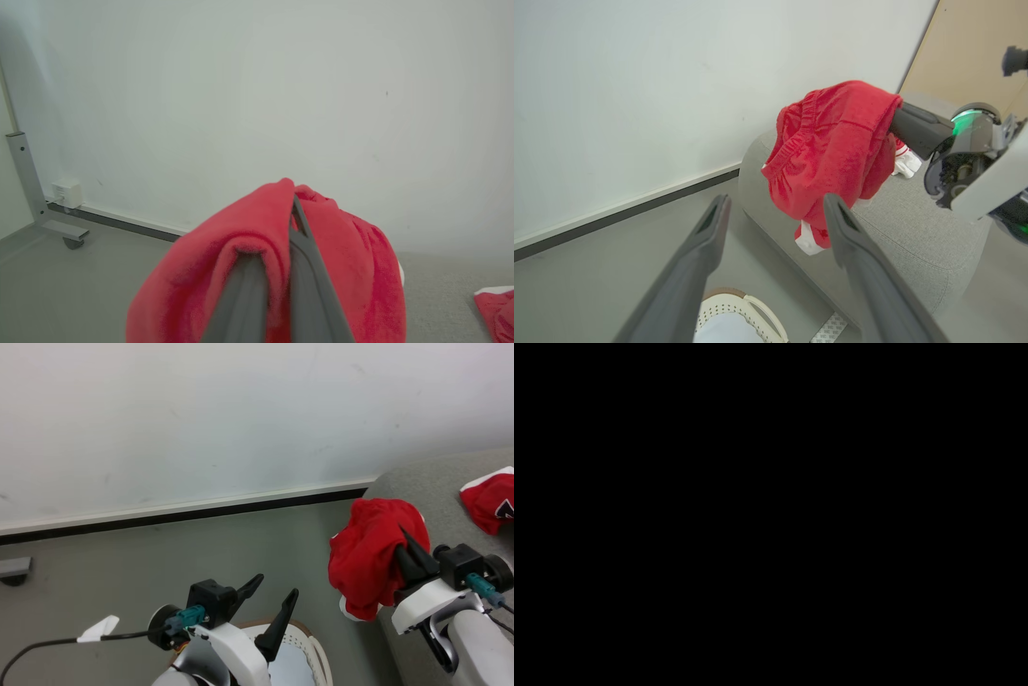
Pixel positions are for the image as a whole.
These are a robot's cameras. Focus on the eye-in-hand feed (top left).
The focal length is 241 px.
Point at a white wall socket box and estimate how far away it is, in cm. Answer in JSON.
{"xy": [67, 191], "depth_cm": 85.2}
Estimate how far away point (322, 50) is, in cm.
55.4
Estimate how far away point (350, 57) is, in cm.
54.8
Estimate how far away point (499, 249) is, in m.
0.643
